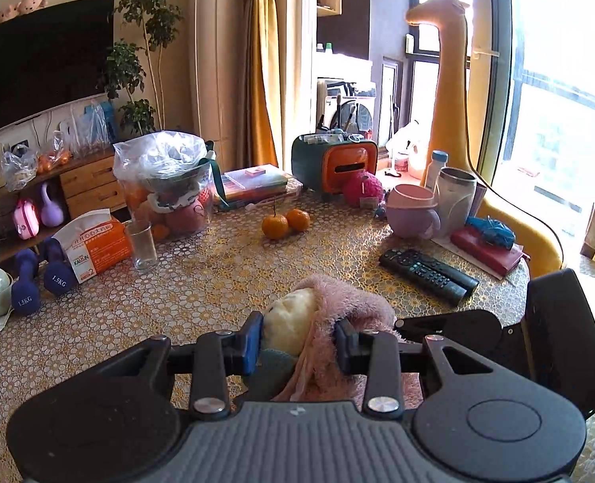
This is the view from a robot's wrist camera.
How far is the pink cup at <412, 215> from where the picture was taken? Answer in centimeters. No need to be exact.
About 52 centimeters from the camera.
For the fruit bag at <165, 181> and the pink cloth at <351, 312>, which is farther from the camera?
The fruit bag sits farther back.
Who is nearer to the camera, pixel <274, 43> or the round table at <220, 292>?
It's the round table at <220, 292>.
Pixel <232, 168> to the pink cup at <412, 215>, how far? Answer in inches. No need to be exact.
Looks like 58 inches.
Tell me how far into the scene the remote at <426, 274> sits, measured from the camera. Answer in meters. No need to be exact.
The camera is 0.45 meters from the remote at <426, 274>.
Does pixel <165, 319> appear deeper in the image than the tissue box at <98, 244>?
Nope.
